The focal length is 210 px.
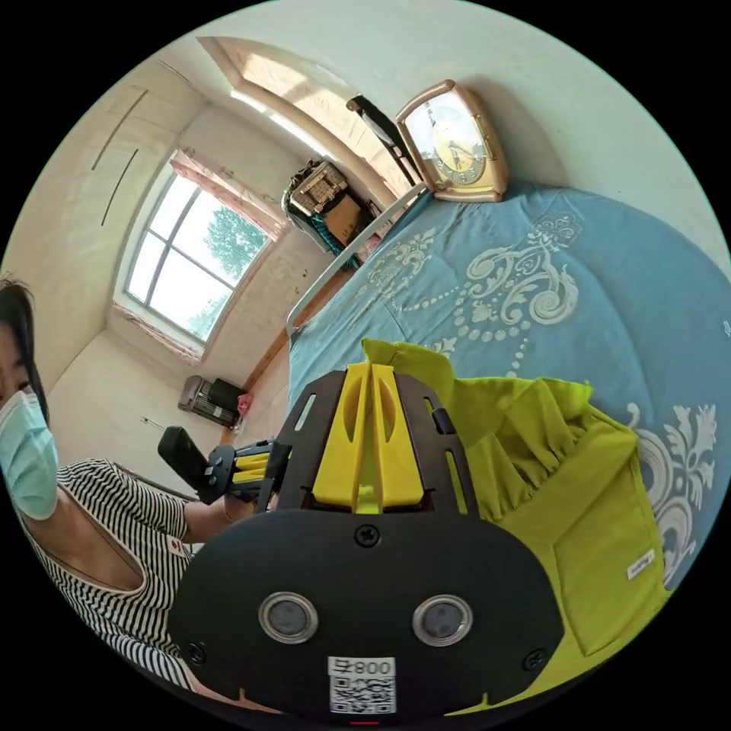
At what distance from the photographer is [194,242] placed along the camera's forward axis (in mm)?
2394

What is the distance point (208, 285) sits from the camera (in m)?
2.93

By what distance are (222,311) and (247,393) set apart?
1.78 m

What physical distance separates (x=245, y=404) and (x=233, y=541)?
14.030 ft

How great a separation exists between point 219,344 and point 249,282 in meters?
1.36

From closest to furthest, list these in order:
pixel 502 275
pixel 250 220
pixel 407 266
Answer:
pixel 502 275 < pixel 407 266 < pixel 250 220

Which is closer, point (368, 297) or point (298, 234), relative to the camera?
point (368, 297)

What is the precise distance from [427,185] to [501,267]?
0.65 metres

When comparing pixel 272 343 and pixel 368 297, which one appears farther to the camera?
pixel 272 343

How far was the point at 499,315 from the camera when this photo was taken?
345 mm

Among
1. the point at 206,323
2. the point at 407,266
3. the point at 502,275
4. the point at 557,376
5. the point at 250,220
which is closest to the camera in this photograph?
the point at 557,376

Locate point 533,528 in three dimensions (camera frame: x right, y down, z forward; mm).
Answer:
(194, 182, 163)

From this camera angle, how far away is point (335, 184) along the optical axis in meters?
1.72

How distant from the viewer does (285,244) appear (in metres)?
2.75

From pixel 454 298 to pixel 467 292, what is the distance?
34mm

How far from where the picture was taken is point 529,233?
34.6 centimetres

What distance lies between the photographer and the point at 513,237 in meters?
0.38

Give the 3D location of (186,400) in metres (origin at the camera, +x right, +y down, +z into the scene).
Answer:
(-3.614, 0.563, 3.346)

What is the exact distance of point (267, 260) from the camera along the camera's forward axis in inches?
111.79

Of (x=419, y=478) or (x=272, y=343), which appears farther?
(x=272, y=343)

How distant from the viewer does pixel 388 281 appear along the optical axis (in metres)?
0.69

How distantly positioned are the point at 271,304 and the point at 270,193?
1.78m

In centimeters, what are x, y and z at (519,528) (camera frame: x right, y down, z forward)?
(18.1, 18.6, 17.4)
